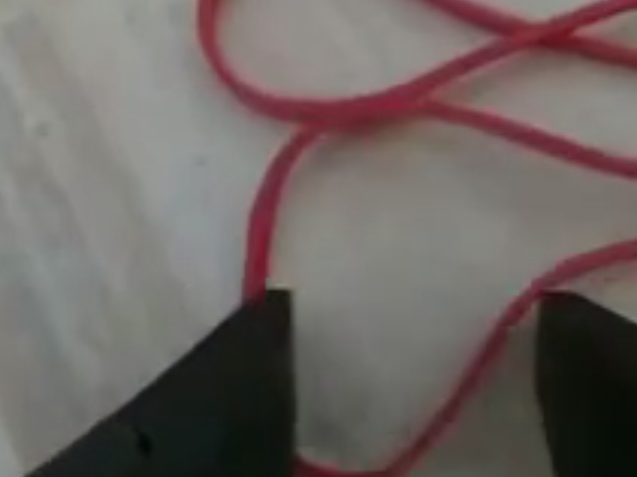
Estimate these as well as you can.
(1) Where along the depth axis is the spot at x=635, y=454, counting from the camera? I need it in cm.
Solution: Its depth is about 8.2 cm.
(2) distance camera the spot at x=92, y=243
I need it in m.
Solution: That's 0.103 m.
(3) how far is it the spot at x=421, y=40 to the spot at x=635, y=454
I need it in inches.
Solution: 1.9 in or so.
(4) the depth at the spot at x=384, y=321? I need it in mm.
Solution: About 100 mm from the camera.
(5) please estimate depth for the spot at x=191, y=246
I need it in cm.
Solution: Roughly 10.3 cm from the viewpoint.
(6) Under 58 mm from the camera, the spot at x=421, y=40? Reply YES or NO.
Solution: NO
